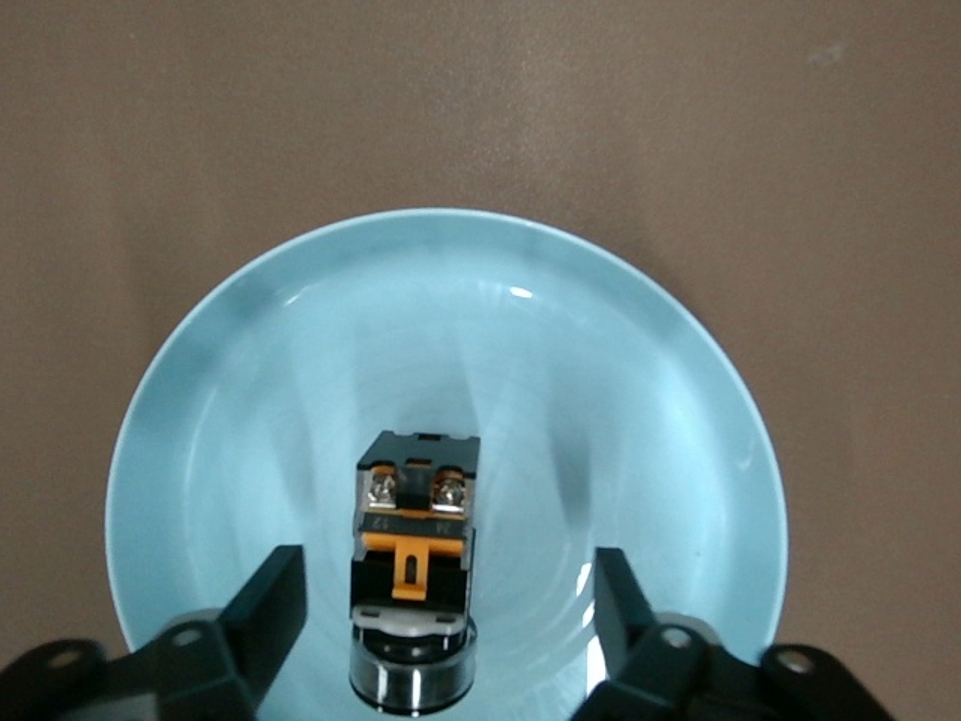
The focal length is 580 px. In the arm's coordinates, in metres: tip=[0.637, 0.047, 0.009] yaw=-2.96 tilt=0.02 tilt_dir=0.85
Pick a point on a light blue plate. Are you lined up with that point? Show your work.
Light blue plate: at (499, 329)
Spot straight below the gripper: (448, 587)
Offset right in the image ≈ 0.015 m
Offset up in the image ≈ 0.072 m
Image right, in the arm's axes = (cos(yaw), sin(yaw)) = (cos(-2.96), sin(-2.96)) = (-0.984, -0.181)
Image up, in the arm's axes = (-sin(yaw), cos(yaw)) = (0.181, -0.984)
Move = offset right × image right + offset up × image up = 0.015 × (-0.984, -0.181) + 0.072 × (0.181, -0.984) = (-0.002, -0.074) m
New position = tip + move = (0.637, 0.047) + (-0.002, -0.074) = (0.635, -0.027) m
Length of the move = √((-0.002)² + (-0.074)²) = 0.074 m
Lined up (within 0.02 m)? 0.074 ≥ 0.02, so no
